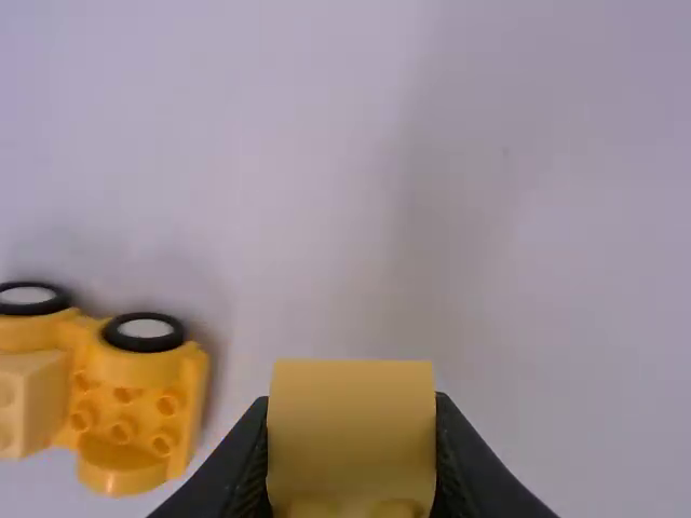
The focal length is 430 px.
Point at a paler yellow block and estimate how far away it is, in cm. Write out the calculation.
Position in the image: (35, 405)
Opposite edges: (34, 351), (34, 453)
Apparent size = 453 - 351 = 102 px
Physical size: about 3.5 cm
Distance from the camera = focal length * physical size / apparent size = 430 * 3.5 / 102 = 14.8 cm
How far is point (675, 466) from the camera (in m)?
0.151
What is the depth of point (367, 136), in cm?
14.2
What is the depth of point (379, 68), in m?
0.137
